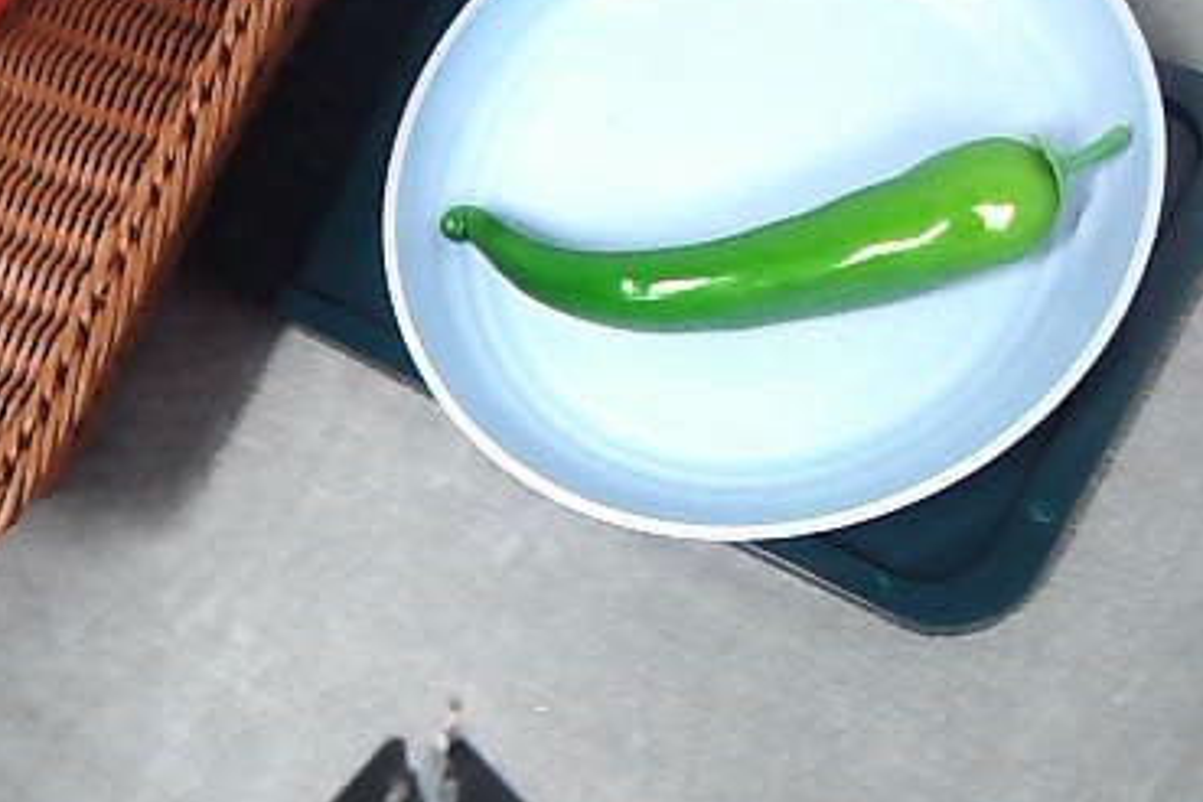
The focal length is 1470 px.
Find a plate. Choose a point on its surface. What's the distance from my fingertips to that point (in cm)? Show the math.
Where the fingertips would meet: pixel (422, 777), depth ≈ 13.4 cm
Plate: pixel (771, 24), depth ≈ 41.8 cm
Forward = object depth - fingertip depth = 41.8 - 13.4 = 28.4 cm
Right of the fingertips ≈ 9.8 cm
Down from the fingertips ≈ -15.9 cm
Straight-line distance = sqrt(forward^2 + right^2 + down^2) = sqrt(28.4^2 + 9.8^2 + (-15.9)^2) = 34.0 cm
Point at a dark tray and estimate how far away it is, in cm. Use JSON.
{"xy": [291, 229], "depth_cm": 45.3}
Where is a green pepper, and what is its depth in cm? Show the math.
Pixel: (973, 207)
Edges: (507, 278), (1056, 208)
Size in pixels = sqrt((1056 - 507)^2 + (278 - 208)^2) = 553 px
Physical size ≈ 13.8 cm
Distance = focal length * physical size / size in pixels = 1470 * 13.8 / 553 = 36.7 cm
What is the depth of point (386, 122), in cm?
45.4
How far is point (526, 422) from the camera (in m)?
0.400
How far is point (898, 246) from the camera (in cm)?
36.2
